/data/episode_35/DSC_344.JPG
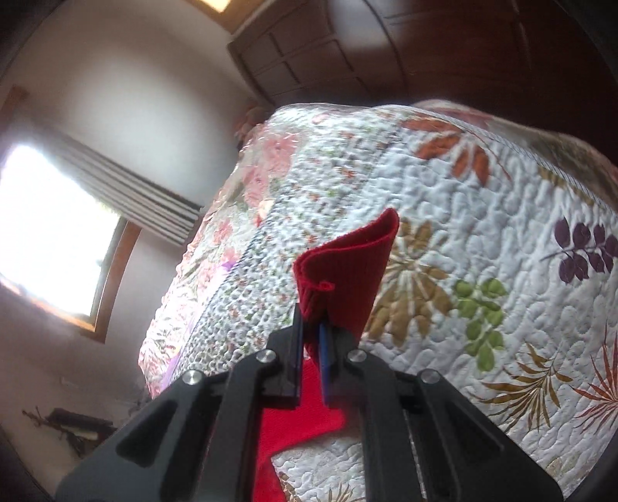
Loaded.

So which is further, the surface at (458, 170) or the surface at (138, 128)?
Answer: surface at (138, 128)
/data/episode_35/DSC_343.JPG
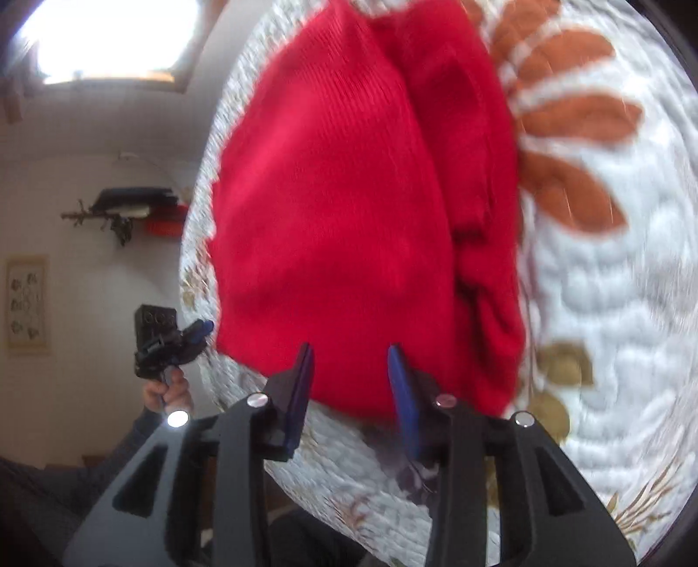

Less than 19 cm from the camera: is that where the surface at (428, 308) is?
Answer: yes
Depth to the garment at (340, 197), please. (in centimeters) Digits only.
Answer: 13.4
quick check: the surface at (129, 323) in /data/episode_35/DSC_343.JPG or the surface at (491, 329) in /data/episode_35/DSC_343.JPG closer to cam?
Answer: surface at (491, 329) in /data/episode_35/DSC_343.JPG
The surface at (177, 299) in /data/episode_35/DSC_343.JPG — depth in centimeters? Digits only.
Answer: 203.3
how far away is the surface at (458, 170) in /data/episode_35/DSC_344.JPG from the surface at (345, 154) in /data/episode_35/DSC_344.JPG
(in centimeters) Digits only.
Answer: 14.8
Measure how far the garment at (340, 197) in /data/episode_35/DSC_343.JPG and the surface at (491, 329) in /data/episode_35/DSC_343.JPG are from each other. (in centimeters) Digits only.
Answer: 9.7
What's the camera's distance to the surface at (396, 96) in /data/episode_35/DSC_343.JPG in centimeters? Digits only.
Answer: 9.9
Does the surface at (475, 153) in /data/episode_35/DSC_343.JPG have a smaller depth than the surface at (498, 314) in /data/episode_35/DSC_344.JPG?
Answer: yes
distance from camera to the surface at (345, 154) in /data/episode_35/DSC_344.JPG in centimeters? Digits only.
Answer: 29.1
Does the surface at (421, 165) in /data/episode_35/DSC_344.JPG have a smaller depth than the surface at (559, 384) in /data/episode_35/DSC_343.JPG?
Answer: no
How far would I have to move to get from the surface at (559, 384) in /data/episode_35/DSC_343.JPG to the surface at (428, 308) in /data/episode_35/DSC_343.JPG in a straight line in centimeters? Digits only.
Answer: 6.4
